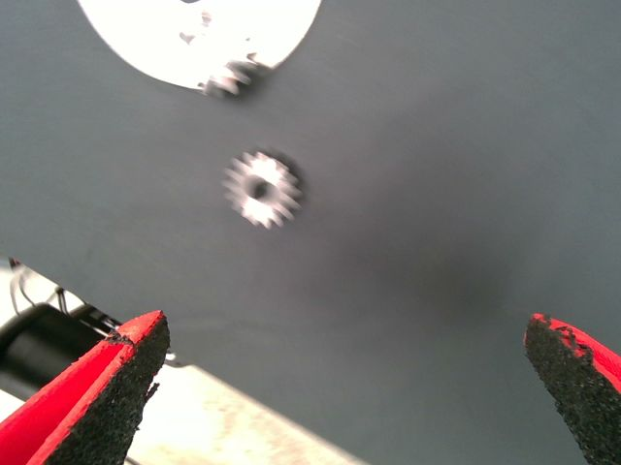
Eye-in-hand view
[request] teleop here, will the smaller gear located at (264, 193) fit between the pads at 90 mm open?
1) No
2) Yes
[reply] 2)
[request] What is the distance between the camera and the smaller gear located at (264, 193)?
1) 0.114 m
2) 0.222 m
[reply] 2)
